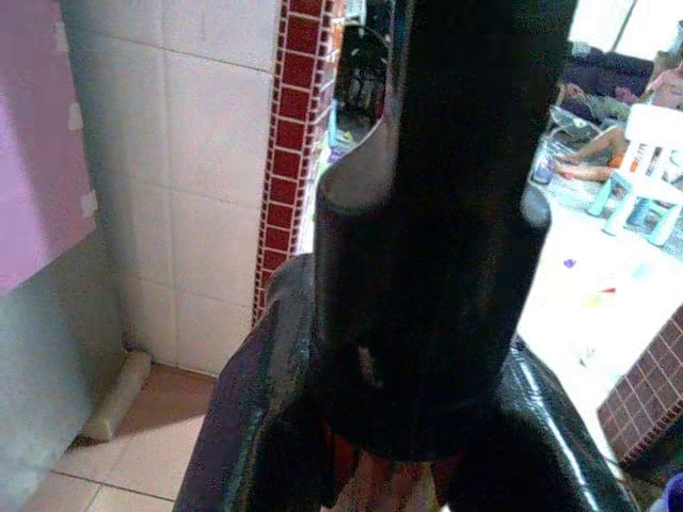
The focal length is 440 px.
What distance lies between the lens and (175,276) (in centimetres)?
92.1

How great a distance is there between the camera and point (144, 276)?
3.072 ft

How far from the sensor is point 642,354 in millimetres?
1070

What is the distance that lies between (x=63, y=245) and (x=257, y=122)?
0.358m

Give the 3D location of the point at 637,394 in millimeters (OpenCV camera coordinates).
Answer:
(713, 341, 1052)

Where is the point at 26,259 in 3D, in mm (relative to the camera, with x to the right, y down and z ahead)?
(-436, 7, 593)

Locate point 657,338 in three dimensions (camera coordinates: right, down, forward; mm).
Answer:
(751, 202, 1036)

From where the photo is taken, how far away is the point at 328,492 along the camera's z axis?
67mm

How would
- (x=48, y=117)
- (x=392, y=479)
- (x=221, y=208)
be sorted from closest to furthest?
(x=392, y=479)
(x=48, y=117)
(x=221, y=208)

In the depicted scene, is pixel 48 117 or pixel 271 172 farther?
pixel 271 172

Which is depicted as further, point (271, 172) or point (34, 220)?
point (271, 172)

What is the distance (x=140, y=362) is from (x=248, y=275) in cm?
36.4

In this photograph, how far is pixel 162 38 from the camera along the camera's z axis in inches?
26.80

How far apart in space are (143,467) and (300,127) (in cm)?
73.3

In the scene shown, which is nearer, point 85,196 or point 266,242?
point 85,196

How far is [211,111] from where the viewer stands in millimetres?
726

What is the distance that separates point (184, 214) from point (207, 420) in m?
0.837

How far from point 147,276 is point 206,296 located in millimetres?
134

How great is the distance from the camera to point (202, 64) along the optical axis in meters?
0.689

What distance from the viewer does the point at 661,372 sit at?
1.003 metres

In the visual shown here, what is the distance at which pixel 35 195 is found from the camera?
59.0cm

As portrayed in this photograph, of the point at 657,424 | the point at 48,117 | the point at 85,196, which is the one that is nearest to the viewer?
the point at 48,117
